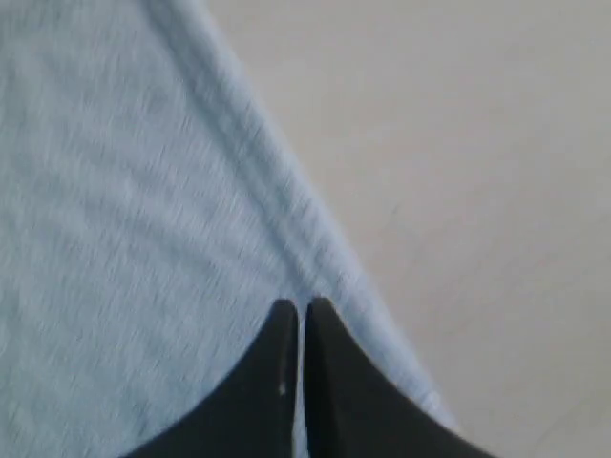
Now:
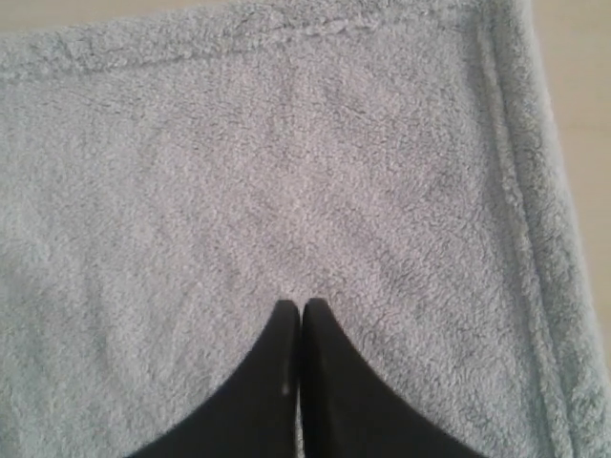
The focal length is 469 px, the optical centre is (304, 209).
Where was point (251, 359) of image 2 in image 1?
on the gripper
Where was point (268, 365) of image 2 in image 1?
on the gripper
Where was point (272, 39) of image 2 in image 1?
out of view
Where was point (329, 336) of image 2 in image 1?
on the gripper
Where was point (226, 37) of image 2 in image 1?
out of view
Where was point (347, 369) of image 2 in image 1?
on the gripper
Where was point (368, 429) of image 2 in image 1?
on the gripper
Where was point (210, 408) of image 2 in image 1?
on the gripper
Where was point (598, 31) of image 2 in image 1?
out of view
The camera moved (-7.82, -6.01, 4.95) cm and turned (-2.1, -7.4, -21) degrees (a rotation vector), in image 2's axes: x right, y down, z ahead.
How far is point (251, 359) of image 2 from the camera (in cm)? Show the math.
Match in image 1: it moves with the camera, so can't triangulate
Depth ≈ 8.5 cm
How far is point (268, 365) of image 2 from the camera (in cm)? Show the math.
Match in image 1: it moves with the camera, so can't triangulate
Depth ≈ 8.4 cm
